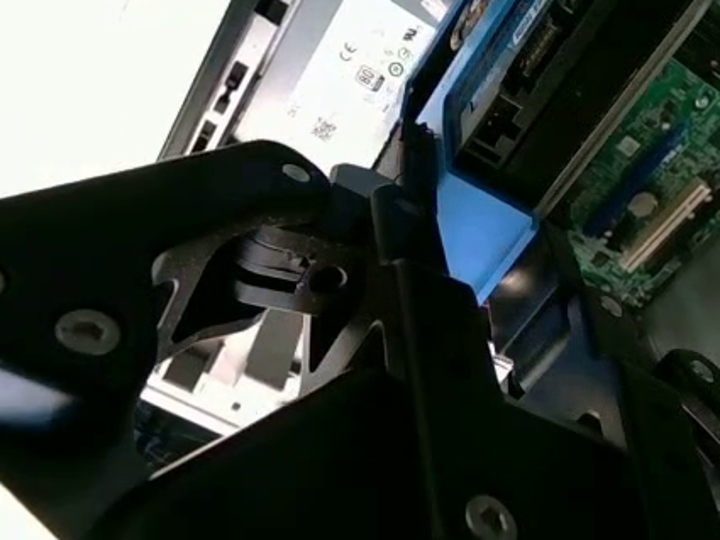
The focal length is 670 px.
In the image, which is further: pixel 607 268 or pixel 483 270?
pixel 607 268

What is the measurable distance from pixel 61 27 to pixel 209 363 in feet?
0.97

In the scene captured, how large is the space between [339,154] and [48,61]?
283 millimetres

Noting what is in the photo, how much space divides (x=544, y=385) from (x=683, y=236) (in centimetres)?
42.0

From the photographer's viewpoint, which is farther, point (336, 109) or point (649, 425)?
point (336, 109)

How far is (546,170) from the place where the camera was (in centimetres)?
13.5

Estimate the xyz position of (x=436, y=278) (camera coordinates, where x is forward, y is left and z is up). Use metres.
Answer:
(0.095, -0.011, -0.001)

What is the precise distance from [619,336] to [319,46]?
0.23 m

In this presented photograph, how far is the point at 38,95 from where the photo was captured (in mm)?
511

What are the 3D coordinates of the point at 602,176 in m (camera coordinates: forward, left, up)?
(0.466, -0.175, 0.067)

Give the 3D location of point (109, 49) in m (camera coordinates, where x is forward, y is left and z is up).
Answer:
(0.484, 0.176, 0.156)

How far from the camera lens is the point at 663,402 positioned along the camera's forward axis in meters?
0.09

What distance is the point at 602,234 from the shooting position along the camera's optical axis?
1.596ft

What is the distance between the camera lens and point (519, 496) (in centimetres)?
7.0

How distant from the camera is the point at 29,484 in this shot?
6.7cm

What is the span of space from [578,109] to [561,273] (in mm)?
33

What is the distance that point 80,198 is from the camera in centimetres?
8.6

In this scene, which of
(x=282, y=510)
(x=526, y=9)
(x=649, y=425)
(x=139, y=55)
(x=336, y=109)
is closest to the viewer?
(x=282, y=510)

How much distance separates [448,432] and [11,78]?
530 mm

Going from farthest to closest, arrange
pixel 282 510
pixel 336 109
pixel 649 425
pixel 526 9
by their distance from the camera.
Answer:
pixel 336 109 → pixel 526 9 → pixel 649 425 → pixel 282 510

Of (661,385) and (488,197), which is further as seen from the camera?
(488,197)

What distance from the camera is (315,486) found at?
0.07 meters

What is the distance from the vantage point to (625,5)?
11.9cm
